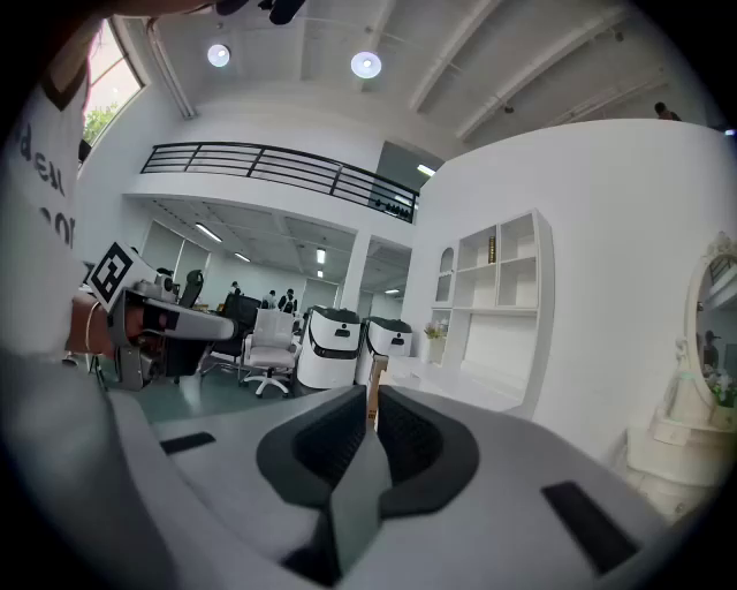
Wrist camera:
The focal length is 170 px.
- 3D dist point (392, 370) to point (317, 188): 3.2 m.
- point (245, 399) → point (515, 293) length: 2.6 m.
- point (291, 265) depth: 5.6 m.
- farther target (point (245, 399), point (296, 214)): Point (296, 214).
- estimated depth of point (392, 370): 1.4 m.
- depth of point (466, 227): 1.8 m.
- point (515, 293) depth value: 1.1 m.
